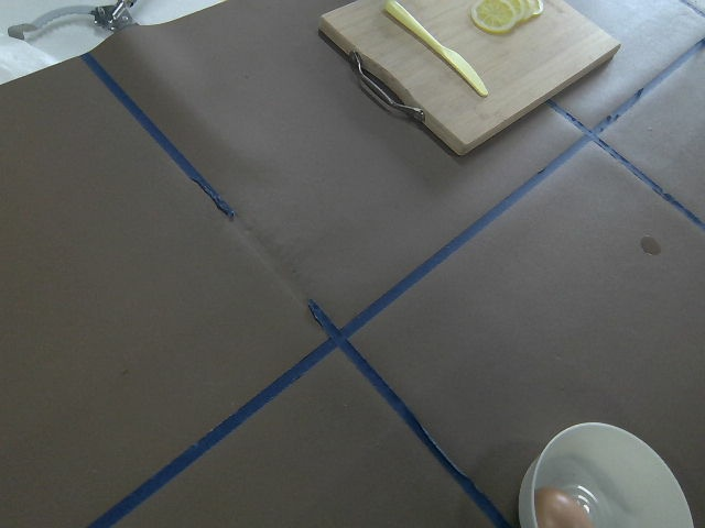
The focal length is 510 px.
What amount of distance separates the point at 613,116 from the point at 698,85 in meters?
0.176

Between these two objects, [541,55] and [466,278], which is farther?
[541,55]

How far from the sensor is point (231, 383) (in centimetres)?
38.6

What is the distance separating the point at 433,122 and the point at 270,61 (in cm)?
19.1

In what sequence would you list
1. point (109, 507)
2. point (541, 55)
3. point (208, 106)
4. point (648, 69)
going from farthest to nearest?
point (648, 69)
point (541, 55)
point (208, 106)
point (109, 507)

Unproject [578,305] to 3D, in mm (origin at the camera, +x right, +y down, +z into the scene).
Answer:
(210, 36, 477)

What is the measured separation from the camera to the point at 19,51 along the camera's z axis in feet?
1.909

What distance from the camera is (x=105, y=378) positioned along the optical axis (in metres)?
0.372

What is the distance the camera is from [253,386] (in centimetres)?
38.8

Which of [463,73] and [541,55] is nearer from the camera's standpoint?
[463,73]

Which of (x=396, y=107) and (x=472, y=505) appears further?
(x=396, y=107)

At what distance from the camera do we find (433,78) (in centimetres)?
57.0

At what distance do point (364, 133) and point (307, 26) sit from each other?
170 millimetres

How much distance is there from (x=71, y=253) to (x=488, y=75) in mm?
472

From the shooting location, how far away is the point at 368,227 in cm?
47.8

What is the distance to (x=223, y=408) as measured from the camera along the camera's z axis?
376 millimetres

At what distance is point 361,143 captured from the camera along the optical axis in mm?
526

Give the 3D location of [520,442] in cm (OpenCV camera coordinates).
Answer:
(13.2, 13.9, 40.4)

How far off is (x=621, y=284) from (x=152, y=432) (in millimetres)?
437

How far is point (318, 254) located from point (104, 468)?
0.751 ft

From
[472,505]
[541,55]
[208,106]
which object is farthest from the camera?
[541,55]

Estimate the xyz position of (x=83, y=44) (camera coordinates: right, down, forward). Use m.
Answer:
(-0.320, -0.265, 0.606)

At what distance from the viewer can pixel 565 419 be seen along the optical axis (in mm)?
420
